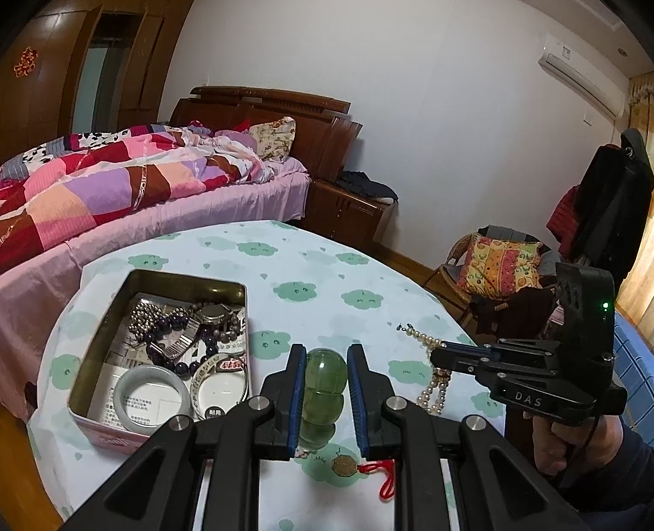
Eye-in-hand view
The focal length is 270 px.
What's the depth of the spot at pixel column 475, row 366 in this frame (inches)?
I'd estimate 7 in.
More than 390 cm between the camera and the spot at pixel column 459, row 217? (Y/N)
N.
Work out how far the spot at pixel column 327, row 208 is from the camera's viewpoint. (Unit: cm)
Its depth is about 171 cm.
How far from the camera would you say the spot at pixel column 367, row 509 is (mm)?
It's about 144 mm away.
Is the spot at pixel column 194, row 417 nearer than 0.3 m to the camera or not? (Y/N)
Y.
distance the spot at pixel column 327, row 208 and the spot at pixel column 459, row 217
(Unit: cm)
Looks like 97 cm.
